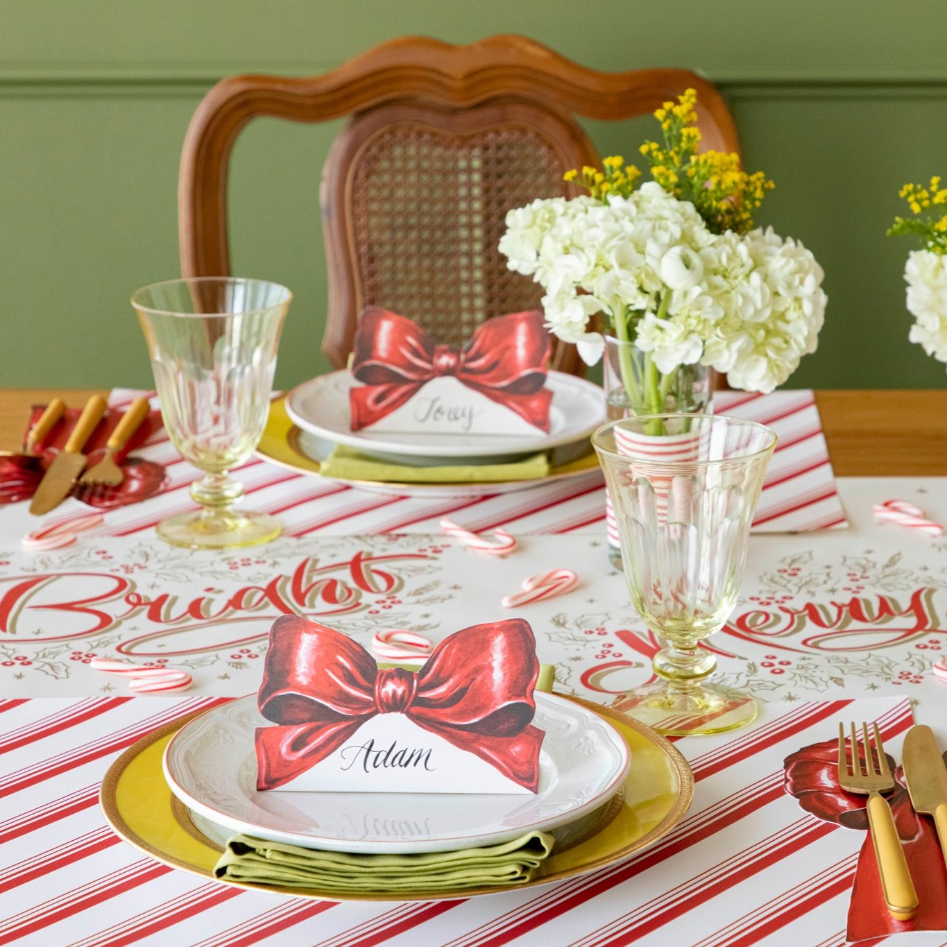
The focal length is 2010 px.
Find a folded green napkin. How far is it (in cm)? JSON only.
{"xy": [387, 868], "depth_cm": 96.5}
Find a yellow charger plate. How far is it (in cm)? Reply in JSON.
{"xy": [606, 843], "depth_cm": 99.9}
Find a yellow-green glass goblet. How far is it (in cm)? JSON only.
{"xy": [685, 550], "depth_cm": 115.9}
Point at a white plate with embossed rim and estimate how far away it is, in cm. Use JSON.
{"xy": [391, 818], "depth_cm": 102.4}
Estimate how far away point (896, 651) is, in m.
1.277
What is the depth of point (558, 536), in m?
1.495
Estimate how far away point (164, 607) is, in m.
1.361
